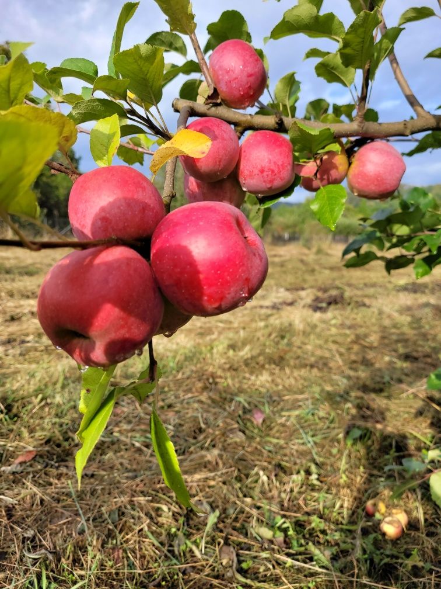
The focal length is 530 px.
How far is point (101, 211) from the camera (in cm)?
36.5
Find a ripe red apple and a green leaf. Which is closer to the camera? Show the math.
Ripe red apple: pixel (100, 304), depth: about 34.5 cm
Green leaf: pixel (167, 460), depth: about 39.9 cm
Comparison: 34.5 < 39.9
Closer to the camera: ripe red apple
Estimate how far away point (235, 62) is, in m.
0.532
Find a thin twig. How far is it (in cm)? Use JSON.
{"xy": [402, 80], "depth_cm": 66.6}
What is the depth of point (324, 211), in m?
0.499
